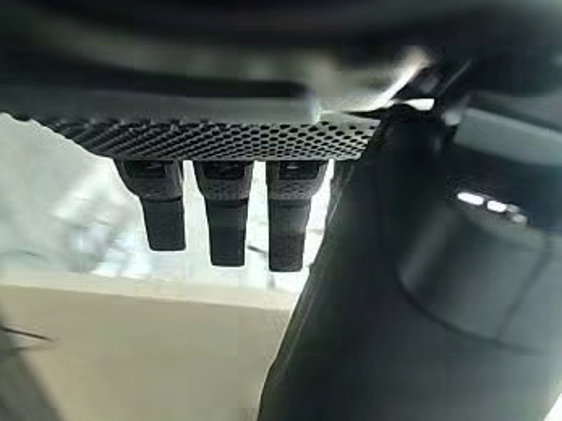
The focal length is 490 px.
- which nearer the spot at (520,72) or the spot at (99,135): The spot at (520,72)
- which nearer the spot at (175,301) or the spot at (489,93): The spot at (489,93)
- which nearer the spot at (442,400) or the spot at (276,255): The spot at (442,400)
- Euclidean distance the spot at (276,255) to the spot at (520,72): 13.2 cm
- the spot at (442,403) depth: 6.0 cm
